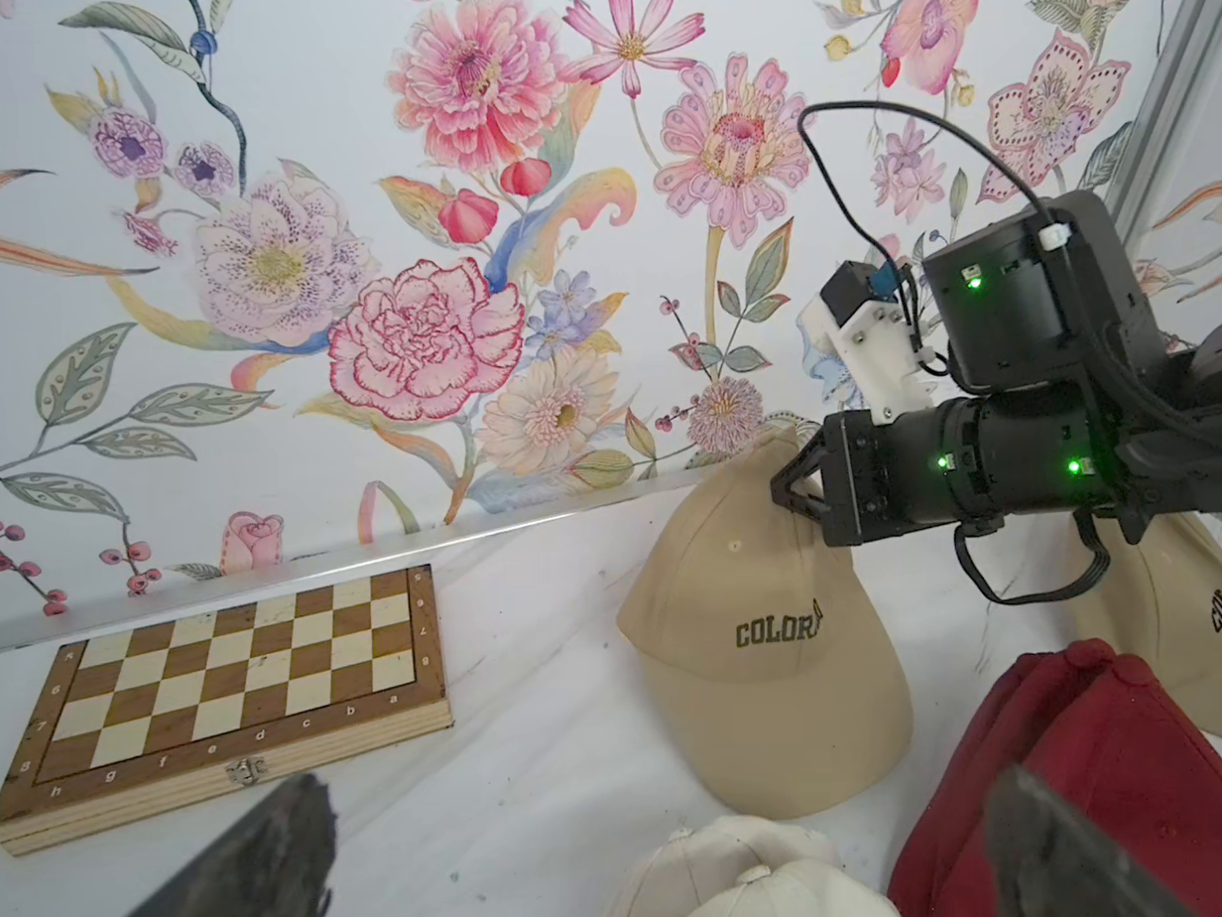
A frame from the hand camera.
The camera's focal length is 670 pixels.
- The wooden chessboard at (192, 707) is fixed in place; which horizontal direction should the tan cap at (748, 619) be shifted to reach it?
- left
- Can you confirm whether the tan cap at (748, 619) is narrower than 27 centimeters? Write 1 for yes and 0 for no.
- 1
